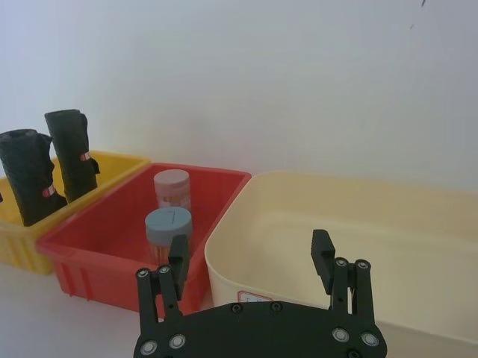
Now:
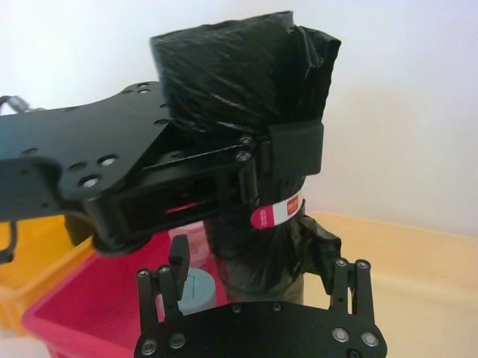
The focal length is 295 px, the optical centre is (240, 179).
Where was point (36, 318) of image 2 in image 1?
[46, 243]
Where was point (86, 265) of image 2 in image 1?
[85, 211]
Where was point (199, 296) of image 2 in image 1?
[178, 222]
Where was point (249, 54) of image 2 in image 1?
moved
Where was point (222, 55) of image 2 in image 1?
moved
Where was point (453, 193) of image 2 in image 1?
[398, 149]
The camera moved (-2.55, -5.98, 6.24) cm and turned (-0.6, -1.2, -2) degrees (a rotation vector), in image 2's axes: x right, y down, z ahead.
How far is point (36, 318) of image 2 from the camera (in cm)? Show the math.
In image 1: (46, 243)
Lens distortion: small
With the camera's turn undone = (46, 243) rotated by (0.6, 1.2, 2) degrees = (53, 232)
Disparity in y = 232 - 318 = -86 px
Pixels from centre = 232 - 179 = 53 px
Depth = (focal length * move down - pixels from centre * move ahead) / disparity = (295 * (-5.98) - 53 * 6.24) / (-86) = (-1764.1 - 330.72) / (-86) = -2094.82 / (-86) = 24.4 cm
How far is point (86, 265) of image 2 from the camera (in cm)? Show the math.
In image 1: (85, 211)
Lens distortion: small
With the camera's turn undone = (85, 211) rotated by (0.6, 1.2, 2) degrees = (92, 202)
Disparity in y = 202 - 265 = -63 px
Pixels from centre = 202 - 179 = 23 px
Depth = (focal length * move down - pixels from centre * move ahead) / disparity = (295 * (-5.98) - 23 * 6.24) / (-63) = (-1764.1 - 143.52) / (-63) = -1907.62 / (-63) = 30.3 cm
